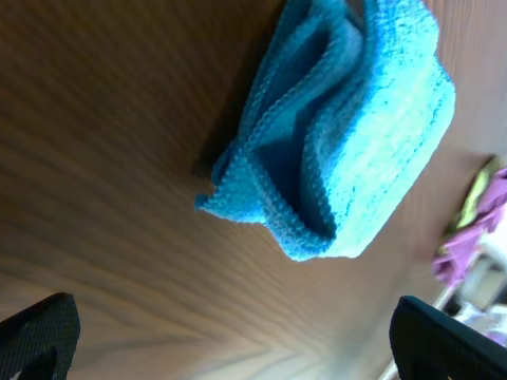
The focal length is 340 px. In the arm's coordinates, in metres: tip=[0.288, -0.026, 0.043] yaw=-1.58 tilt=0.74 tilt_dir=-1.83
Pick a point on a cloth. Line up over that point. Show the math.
Cloth: pixel (349, 111)
Spot straight below the gripper: (127, 210)
Gap right in the picture ~ 0.072 m
Gap up in the picture ~ 0.034 m
Picture right, in the arm's axes = (cos(yaw), sin(yaw)) = (cos(-1.58), sin(-1.58)) = (-0.009, -1.000)
Picture up, in the arm's axes = (-sin(yaw), cos(yaw)) = (1.000, -0.009)
Move = gap right * picture right + gap up * picture up = 0.072 * (-0.009, -1.000) + 0.034 * (1.000, -0.009) = (0.033, -0.072) m
Goal = tip + move = (0.288, -0.026) + (0.033, -0.072) = (0.321, -0.098) m
Distance to move = sqrt(0.033**2 + (-0.072)**2) = 0.079 m
Lined up to begin with (within 0.02 m)? 0.079 >= 0.02, so no
